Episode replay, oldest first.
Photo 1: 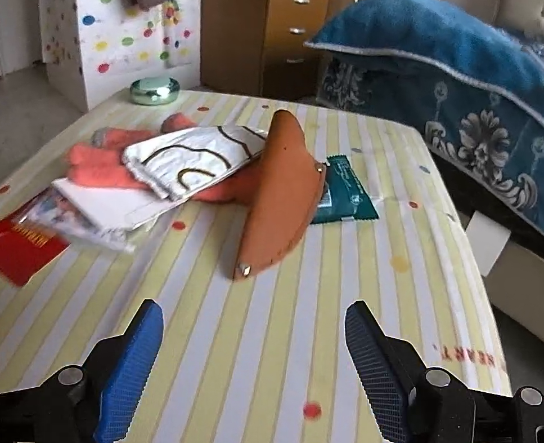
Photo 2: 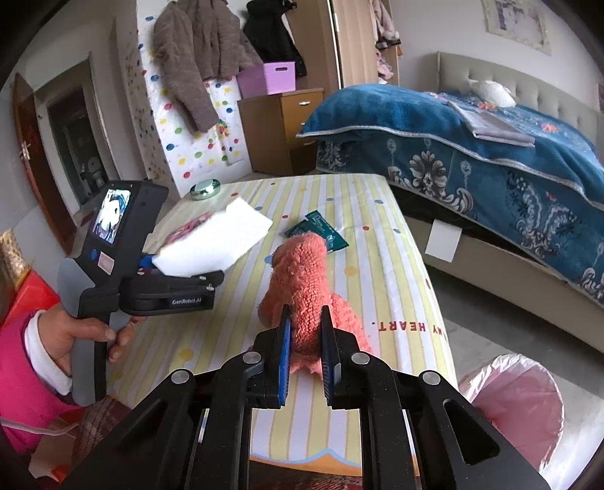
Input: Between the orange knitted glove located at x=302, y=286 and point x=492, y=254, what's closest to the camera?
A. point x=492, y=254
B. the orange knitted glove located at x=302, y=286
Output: B
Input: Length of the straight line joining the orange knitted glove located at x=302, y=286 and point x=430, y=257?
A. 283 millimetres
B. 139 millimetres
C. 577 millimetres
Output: C
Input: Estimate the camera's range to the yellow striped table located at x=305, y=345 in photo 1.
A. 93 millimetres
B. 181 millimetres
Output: B
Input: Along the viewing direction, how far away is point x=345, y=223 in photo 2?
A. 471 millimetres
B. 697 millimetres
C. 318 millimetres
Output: C
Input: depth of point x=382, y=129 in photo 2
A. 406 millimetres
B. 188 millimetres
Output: A
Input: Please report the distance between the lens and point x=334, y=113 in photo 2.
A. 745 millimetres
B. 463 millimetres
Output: B
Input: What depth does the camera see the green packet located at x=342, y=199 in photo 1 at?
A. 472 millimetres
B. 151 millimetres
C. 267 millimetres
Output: C
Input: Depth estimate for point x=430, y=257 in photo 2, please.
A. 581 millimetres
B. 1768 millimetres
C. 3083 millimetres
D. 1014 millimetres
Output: A
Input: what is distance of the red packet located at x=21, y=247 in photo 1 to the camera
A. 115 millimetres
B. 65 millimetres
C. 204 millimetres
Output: C
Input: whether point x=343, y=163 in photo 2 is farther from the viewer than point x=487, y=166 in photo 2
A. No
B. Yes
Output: B
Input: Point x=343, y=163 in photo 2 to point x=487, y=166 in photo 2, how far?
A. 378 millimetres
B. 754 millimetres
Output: A
